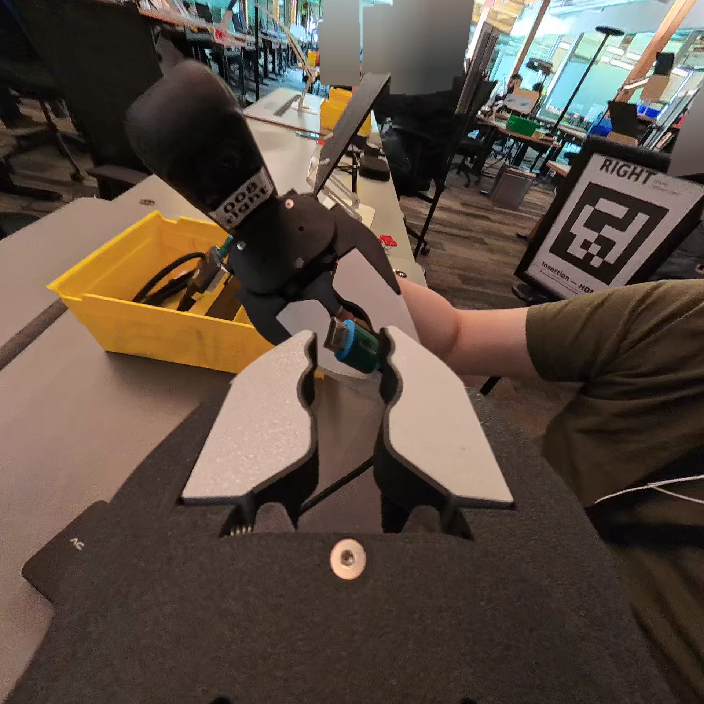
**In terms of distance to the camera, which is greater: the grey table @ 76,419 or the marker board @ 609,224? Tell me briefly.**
The marker board is more distant.

